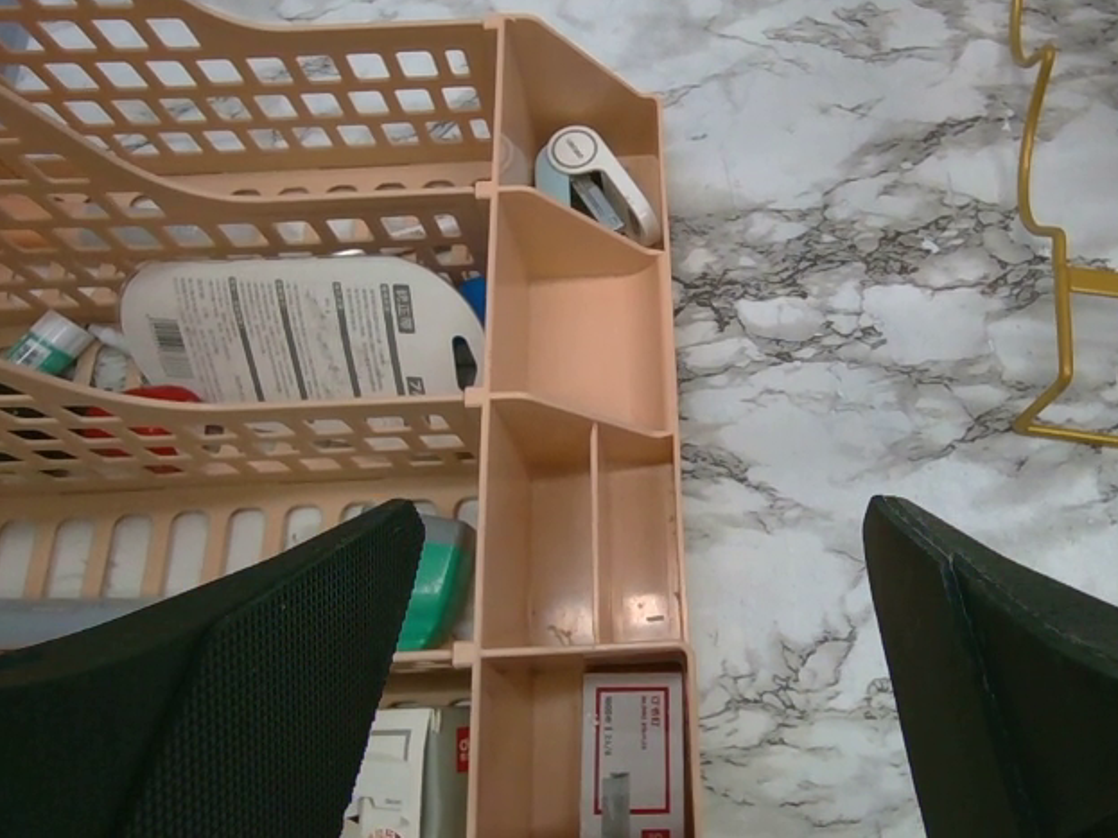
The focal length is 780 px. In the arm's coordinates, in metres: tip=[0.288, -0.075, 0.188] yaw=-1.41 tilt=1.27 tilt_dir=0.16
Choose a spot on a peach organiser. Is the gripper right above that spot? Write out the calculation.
Peach organiser: at (146, 130)
Spot straight below the gripper: (653, 626)
Error right in the picture ≈ -0.230 m
Error up in the picture ≈ 0.213 m
Picture right, in the arm's axes = (cos(yaw), sin(yaw)) = (cos(-1.41), sin(-1.41)) = (0.160, -0.987)
Picture up, in the arm's axes = (-sin(yaw), cos(yaw)) = (0.987, 0.160)
Move = error right · picture right + error up · picture up = -0.230 · (0.160, -0.987) + 0.213 · (0.987, 0.160) = (0.173, 0.261) m
New position = tip + move = (0.288, -0.075) + (0.173, 0.261) = (0.461, 0.186) m
Length of the move = √(0.173² + 0.261²) = 0.313 m
Lined up (within 0.02 m)? 0.313 ≥ 0.02, so no
